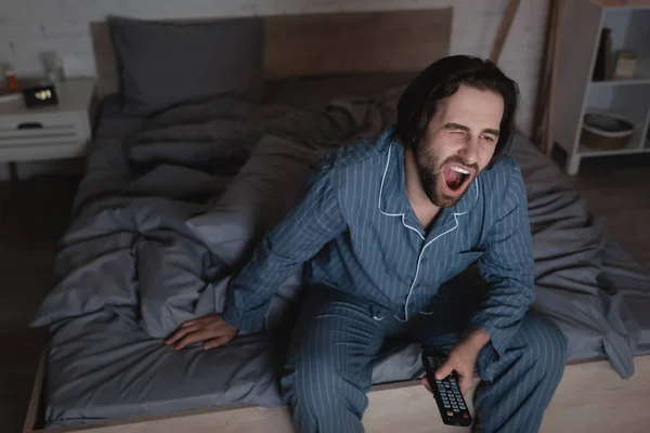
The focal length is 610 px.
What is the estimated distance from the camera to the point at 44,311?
147cm

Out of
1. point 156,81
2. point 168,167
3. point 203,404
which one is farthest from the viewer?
point 156,81

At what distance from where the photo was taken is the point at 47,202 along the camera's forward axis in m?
2.66

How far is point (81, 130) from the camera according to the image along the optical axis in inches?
93.9

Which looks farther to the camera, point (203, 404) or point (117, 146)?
point (117, 146)

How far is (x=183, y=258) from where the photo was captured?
152cm

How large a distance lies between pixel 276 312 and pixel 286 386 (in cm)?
23

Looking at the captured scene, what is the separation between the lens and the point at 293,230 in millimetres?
1306

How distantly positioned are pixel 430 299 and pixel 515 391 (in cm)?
28

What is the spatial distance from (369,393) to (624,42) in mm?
2436

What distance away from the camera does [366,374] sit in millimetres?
1332

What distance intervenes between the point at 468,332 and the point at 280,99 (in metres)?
1.52

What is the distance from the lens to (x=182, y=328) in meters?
1.43

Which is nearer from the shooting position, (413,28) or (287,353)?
(287,353)

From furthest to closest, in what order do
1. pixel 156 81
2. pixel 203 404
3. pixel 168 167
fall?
pixel 156 81 → pixel 168 167 → pixel 203 404

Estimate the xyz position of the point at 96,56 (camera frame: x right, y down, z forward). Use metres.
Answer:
(-0.98, -0.69, 2.63)

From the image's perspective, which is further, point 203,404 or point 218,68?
point 218,68

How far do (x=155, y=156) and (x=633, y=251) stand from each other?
1.78 meters

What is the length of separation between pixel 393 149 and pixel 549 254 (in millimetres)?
638

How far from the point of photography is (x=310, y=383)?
4.09 feet

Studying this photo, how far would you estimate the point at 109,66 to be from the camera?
2662mm

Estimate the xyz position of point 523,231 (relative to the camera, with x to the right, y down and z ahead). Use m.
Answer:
(0.44, 0.03, 1.36)

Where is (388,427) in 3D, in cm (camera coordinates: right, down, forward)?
(15, 48, 141)
